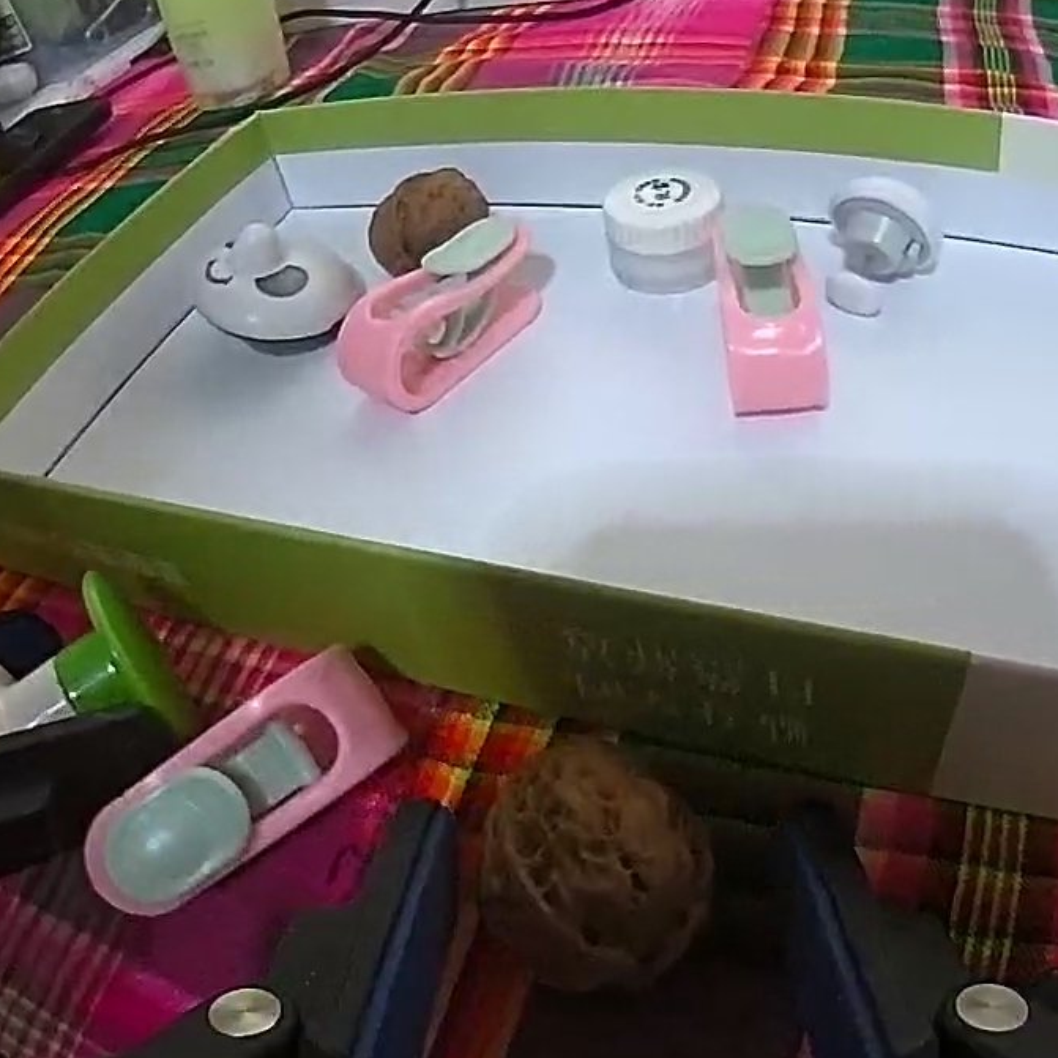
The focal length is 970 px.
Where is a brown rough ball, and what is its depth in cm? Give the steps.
Location: (599, 882)
Endpoints: (498, 780), (678, 961)
Apparent span = √((678 - 498)² + (961 - 780)²) = 255 px
Physical span ≈ 3.0 cm
Distance from the camera = focal length · physical span / apparent span = 970 · 3.0 / 255 = 11.4 cm
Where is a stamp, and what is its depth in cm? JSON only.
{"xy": [95, 677], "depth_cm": 13.0}
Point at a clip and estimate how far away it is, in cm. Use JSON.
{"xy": [237, 795], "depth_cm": 12.4}
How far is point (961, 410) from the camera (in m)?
0.17
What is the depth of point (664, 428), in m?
0.18
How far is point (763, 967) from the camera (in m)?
0.12
